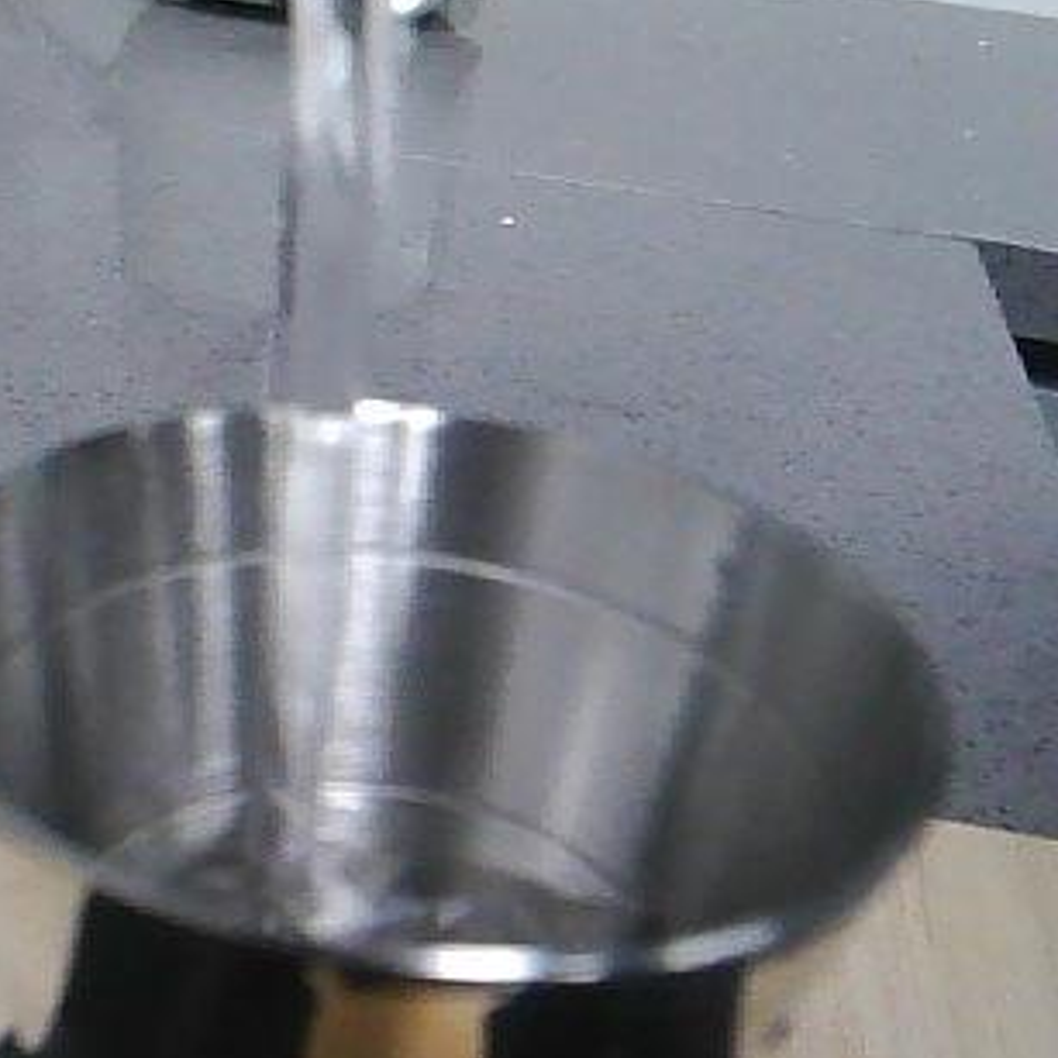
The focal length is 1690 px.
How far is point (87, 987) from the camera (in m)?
0.068
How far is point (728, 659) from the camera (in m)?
0.089
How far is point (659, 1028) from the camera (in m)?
0.066
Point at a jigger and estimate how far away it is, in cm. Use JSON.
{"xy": [439, 742], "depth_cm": 10.1}
